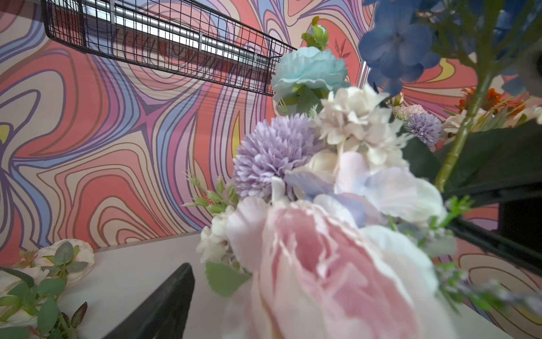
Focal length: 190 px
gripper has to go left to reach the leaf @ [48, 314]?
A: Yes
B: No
A
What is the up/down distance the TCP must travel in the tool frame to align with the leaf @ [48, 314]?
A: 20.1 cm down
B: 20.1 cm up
A
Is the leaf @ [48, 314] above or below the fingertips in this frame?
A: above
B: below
B
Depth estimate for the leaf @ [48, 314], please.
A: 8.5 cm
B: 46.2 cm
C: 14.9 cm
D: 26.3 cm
D
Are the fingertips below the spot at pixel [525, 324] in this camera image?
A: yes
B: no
B
